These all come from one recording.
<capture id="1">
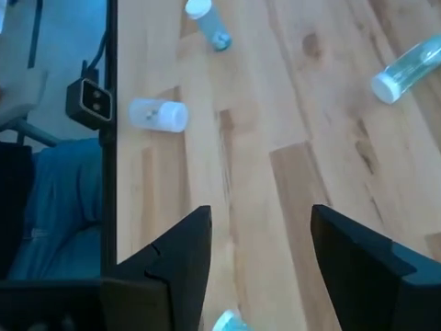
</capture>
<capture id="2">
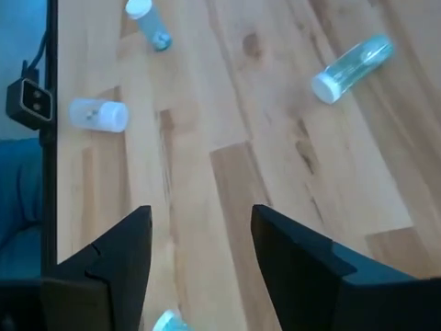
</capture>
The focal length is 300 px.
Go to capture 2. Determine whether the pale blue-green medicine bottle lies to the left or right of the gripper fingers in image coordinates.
right
